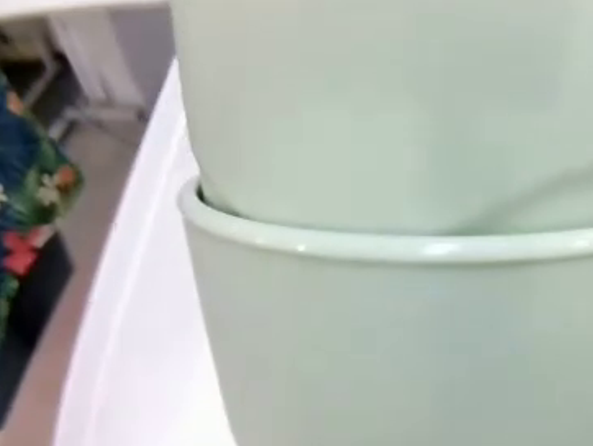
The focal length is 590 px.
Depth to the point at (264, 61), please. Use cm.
roughly 6.3 cm
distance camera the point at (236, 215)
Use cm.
roughly 7.4 cm
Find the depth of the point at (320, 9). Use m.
roughly 0.058 m
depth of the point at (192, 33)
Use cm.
roughly 7.0 cm
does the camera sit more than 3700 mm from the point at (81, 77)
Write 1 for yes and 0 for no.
0
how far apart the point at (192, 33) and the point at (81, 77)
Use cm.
roughly 231.4 cm
